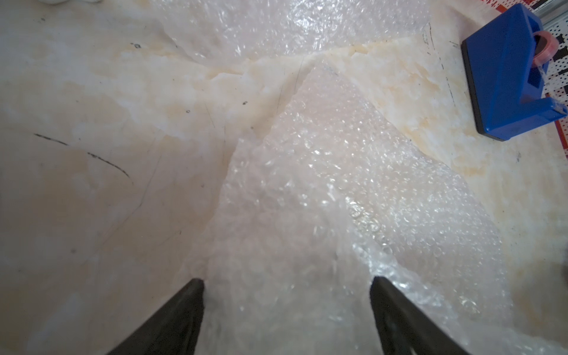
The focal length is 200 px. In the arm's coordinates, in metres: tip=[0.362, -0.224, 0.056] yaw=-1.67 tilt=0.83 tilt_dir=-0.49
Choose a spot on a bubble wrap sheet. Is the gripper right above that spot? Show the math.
Bubble wrap sheet: at (330, 151)
Going straight down, the gripper lands at: (262, 273)
Offset right in the image ≈ 0.056 m
Offset up in the image ≈ 0.088 m
Image right, in the arm's axes = (cos(yaw), sin(yaw)) = (cos(-1.67), sin(-1.67)) = (-0.099, -0.995)
Image up, in the arm's axes = (-sin(yaw), cos(yaw)) = (0.995, -0.099)
Move = offset right × image right + offset up × image up = 0.056 × (-0.099, -0.995) + 0.088 × (0.995, -0.099) = (0.082, -0.064) m
Goal = tip + move = (0.362, -0.224) + (0.082, -0.064) = (0.444, -0.288) m
Length of the move = √(0.082² + (-0.064)²) = 0.104 m
Lined up (within 0.02 m)? 0.104 ≥ 0.02, so no
